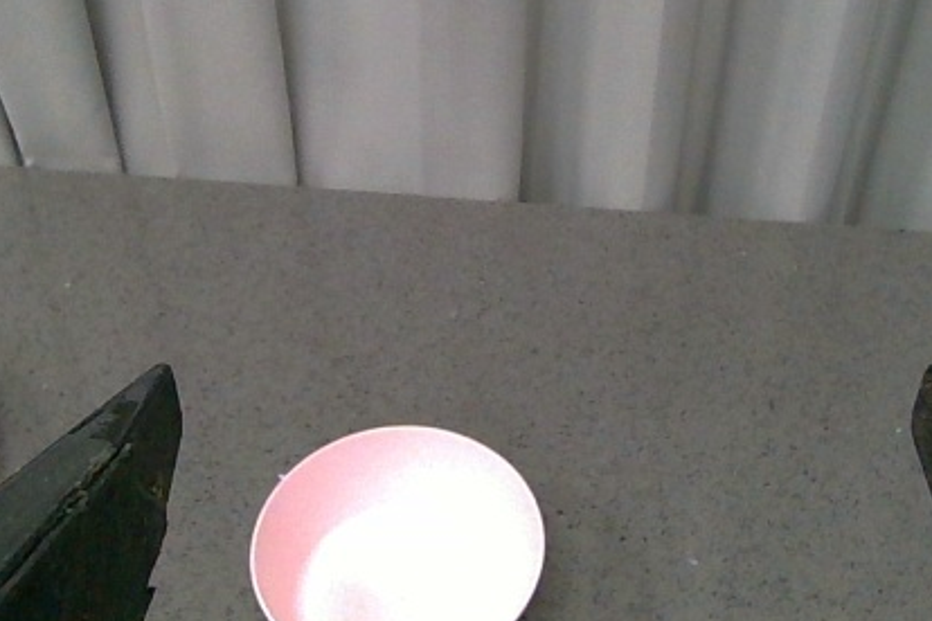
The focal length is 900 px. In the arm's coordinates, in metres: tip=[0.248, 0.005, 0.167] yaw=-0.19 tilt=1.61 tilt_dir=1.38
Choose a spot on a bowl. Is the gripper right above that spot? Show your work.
Bowl: at (397, 547)
Where the gripper would land: below the image
Offset right in the image ≈ -0.043 m
Offset up in the image ≈ 0.216 m
Image right, in the arm's axes = (cos(yaw), sin(yaw)) = (cos(-0.19), sin(-0.19)) = (0.982, -0.189)
Image up, in the arm's axes = (-sin(yaw), cos(yaw)) = (0.189, 0.982)
Move = offset right · image right + offset up · image up = -0.043 · (0.982, -0.189) + 0.216 · (0.189, 0.982) = (-0.001, 0.220) m
New position = tip + move = (0.248, 0.005) + (-0.001, 0.220) = (0.247, 0.225) m
Distance to move = √((-0.001)² + 0.220²) = 0.220 m
Lined up (within 0.02 m)? 0.220 ≥ 0.02, so no
